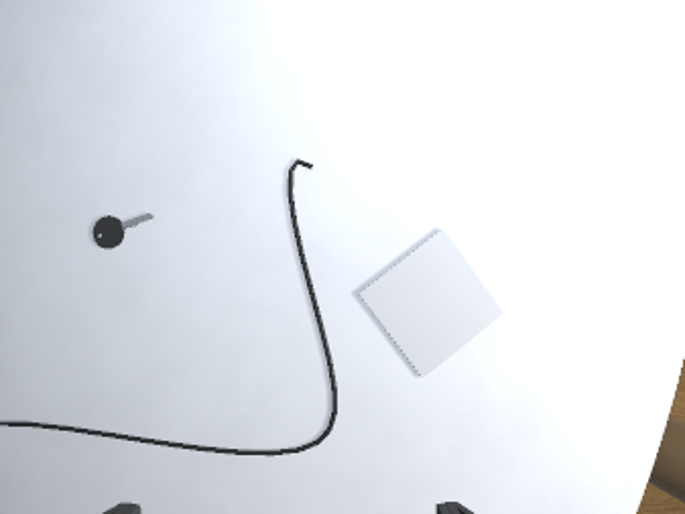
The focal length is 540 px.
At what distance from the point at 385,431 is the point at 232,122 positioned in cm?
27.6

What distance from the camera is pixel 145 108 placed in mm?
419

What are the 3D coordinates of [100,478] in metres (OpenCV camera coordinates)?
(-0.204, 0.185, 0.400)

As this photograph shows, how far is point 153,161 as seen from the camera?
0.42m

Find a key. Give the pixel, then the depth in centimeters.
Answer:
(114, 230), 40.9 centimeters

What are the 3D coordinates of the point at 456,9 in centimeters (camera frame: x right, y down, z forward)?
(10.1, -21.9, 43.9)

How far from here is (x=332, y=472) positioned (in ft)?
1.35

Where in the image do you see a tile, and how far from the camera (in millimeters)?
[431,303], 419 millimeters

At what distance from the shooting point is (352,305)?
420 mm

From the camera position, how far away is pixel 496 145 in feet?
1.42

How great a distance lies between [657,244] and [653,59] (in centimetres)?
18.2

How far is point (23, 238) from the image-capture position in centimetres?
40.7

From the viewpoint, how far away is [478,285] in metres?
0.42

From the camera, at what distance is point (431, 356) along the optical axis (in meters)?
0.42
